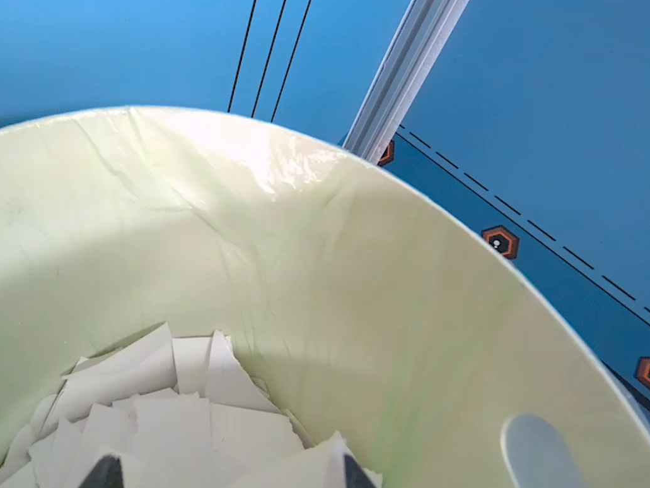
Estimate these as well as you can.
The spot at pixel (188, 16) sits 0.31 meters from the camera.
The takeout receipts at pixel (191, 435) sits 0.29 meters from the camera.
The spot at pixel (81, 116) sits 0.16 meters from the camera.
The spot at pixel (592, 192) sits 0.53 meters from the camera.
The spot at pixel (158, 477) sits 0.26 meters from the camera.
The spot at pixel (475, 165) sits 0.59 meters from the camera.
